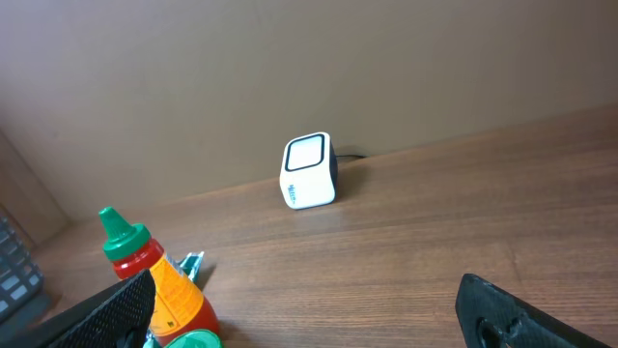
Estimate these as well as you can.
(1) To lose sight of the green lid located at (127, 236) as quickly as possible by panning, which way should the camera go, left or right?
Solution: Right.
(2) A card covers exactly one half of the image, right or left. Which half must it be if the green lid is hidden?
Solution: Left.
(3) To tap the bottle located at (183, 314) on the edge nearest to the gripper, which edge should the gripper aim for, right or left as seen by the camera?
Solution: Right.
